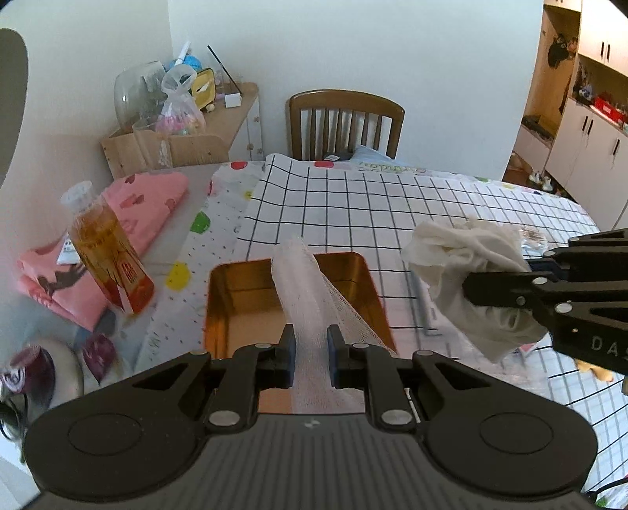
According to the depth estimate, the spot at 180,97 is 59.6 centimeters from the camera.
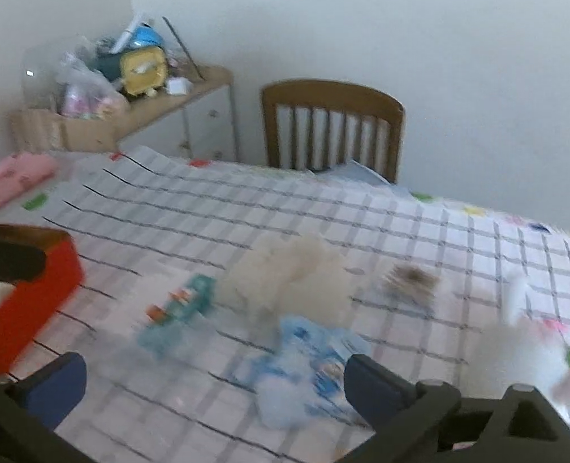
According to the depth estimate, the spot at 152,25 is 127.2 centimeters from the camera.
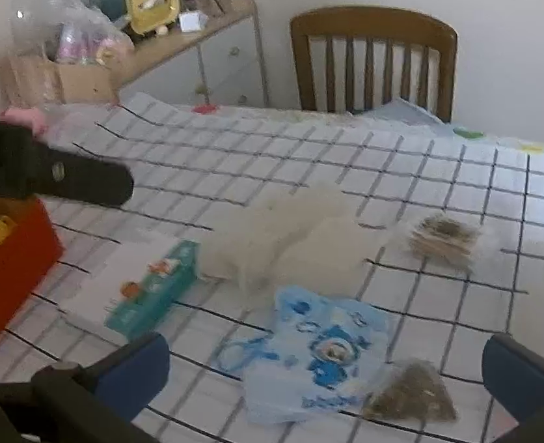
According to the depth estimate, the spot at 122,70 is 91.1 centimeters from the camera.
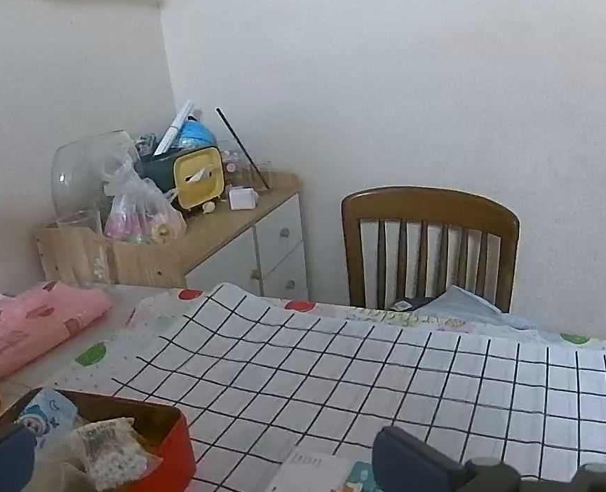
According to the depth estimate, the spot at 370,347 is 62.7 centimeters from the camera.
